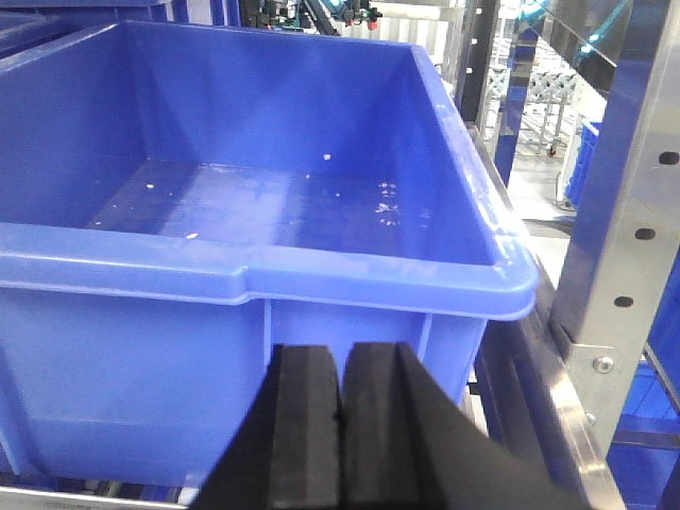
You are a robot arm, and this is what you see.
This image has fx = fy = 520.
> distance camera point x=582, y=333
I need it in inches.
14.3 inches
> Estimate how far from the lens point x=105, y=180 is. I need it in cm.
55.1 centimetres
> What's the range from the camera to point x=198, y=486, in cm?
29.9 centimetres
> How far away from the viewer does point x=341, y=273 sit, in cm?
20.3 centimetres
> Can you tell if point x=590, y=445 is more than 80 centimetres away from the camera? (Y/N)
N
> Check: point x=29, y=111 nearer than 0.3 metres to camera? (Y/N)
N
